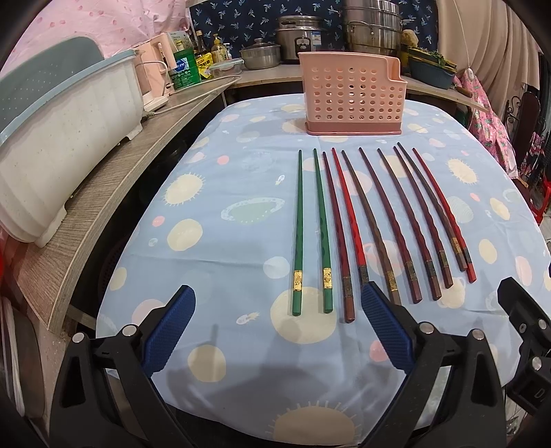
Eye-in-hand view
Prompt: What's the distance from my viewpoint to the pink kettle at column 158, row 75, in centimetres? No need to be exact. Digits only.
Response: 50

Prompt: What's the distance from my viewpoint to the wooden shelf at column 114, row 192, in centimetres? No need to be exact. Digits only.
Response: 21

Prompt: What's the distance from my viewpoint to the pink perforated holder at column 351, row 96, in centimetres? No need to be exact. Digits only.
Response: 28

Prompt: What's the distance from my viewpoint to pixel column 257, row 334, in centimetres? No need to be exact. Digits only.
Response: 15

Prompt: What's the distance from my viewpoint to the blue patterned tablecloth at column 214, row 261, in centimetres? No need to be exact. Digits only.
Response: 21

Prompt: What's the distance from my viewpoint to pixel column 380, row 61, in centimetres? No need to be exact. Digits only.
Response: 23

